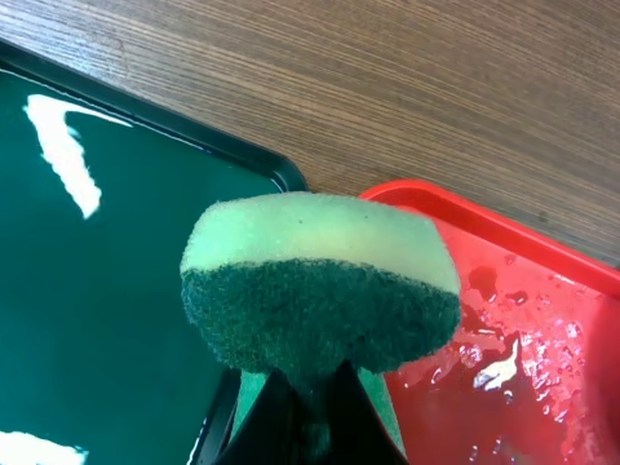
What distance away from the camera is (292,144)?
24.5cm

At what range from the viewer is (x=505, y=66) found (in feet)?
0.877

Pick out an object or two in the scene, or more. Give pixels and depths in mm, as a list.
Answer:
- yellow-green sponge (322, 291): 79 mm
- red tray (548, 349): 277 mm

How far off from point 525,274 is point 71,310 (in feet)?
0.892

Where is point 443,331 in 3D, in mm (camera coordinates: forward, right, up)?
(87, 28, -21)

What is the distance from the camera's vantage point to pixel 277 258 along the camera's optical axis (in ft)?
0.254

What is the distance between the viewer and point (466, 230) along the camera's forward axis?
0.859 feet

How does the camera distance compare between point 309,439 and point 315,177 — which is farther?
point 315,177

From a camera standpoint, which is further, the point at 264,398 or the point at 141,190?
the point at 141,190

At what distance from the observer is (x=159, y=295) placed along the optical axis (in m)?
0.230

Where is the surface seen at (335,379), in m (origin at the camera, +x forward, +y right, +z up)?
(0.083, 0.005, -0.029)

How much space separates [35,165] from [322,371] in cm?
20.5

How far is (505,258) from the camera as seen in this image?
0.880 feet

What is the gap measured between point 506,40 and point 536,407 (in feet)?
0.797

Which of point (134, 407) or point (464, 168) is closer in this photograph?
point (134, 407)

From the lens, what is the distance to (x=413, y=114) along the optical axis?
0.257 meters

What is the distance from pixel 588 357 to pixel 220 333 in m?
0.296

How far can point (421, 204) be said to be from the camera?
0.251 meters
